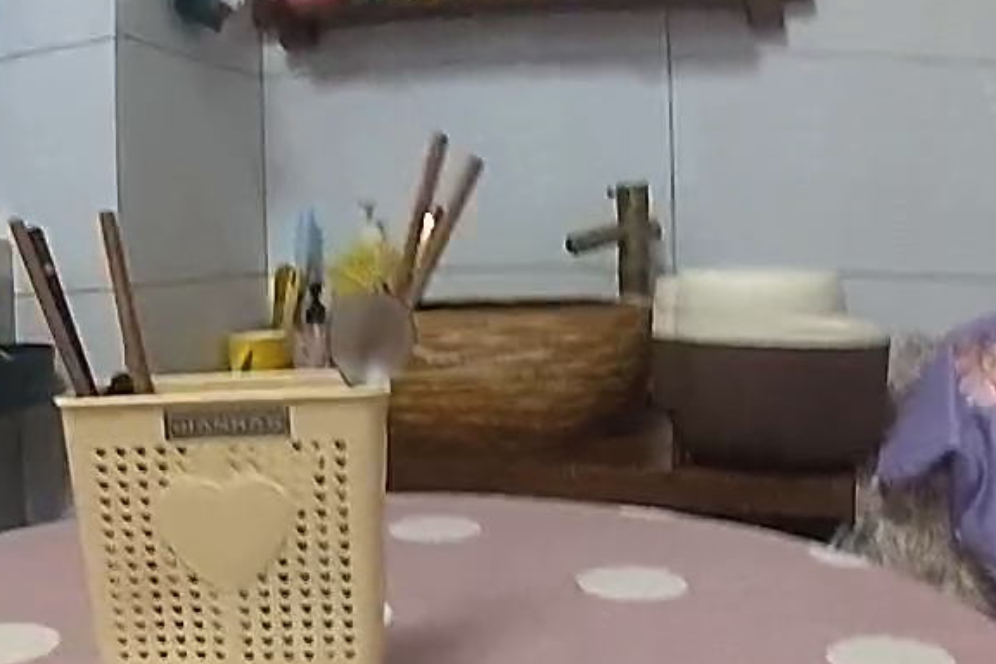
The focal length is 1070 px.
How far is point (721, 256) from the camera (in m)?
1.378
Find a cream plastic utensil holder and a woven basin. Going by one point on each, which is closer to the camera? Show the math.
Cream plastic utensil holder: at (225, 498), depth ≈ 43.9 cm
Woven basin: at (504, 374), depth ≈ 106.0 cm
Depths: 43.9 < 106.0
Closer: cream plastic utensil holder
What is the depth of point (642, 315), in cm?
111.9
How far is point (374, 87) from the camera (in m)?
1.456
